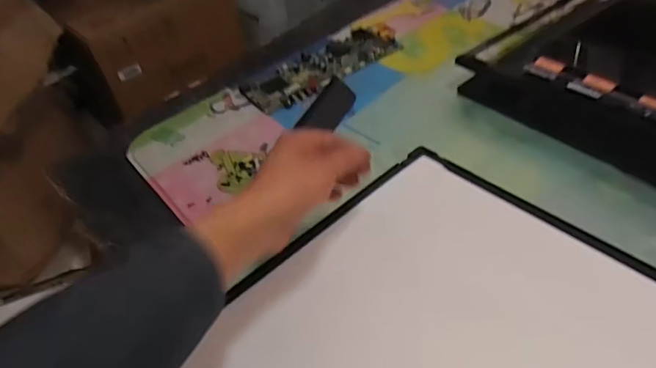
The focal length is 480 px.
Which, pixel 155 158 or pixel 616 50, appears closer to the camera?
pixel 155 158

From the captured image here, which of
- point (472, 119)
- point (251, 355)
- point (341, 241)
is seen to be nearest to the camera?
point (251, 355)

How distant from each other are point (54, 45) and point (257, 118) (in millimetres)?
488

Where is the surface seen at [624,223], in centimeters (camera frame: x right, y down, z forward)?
(32.8, 4.3, 53.0)

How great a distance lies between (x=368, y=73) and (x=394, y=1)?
293 millimetres

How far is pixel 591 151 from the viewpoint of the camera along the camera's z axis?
0.610 metres

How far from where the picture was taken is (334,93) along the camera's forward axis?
0.784m

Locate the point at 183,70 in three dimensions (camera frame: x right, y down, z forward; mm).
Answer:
(-343, -270, 1134)

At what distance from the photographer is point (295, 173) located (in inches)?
15.16

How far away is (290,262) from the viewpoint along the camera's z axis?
1.694 feet

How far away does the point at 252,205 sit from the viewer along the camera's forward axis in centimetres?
35.8

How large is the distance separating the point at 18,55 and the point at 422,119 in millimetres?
685

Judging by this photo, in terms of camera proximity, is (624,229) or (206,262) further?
(624,229)

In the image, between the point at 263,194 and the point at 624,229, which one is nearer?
the point at 263,194

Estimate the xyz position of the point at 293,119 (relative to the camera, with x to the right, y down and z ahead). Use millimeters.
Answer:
(-53, -100, 749)

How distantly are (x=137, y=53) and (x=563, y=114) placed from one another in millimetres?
852

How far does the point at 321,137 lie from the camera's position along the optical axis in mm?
430

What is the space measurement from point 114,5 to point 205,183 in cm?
64.6

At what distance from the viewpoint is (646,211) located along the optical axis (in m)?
0.539

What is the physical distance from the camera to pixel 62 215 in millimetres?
975

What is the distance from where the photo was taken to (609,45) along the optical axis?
1.672 metres

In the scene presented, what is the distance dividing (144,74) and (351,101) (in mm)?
549

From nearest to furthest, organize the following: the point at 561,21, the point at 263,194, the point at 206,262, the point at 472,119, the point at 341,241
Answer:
1. the point at 206,262
2. the point at 263,194
3. the point at 341,241
4. the point at 472,119
5. the point at 561,21
